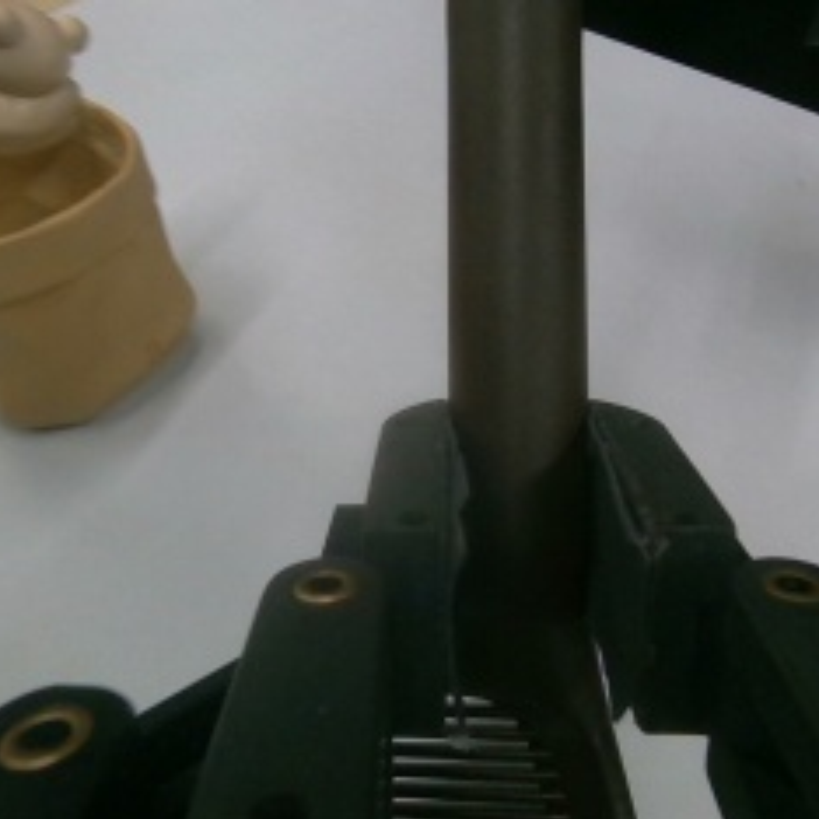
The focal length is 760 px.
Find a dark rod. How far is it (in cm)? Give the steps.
Position in the image: (519, 330)
Endpoints: (449, 309), (582, 309)
Span in the image = 582 - 449 = 133 px
Actual span ≈ 1.5 cm
Distance = focal length × actual span / span in the image = 760 × 1.5 / 133 = 8.6 cm
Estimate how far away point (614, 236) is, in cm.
35.5
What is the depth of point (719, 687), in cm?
7.5
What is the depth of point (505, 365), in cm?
8.2
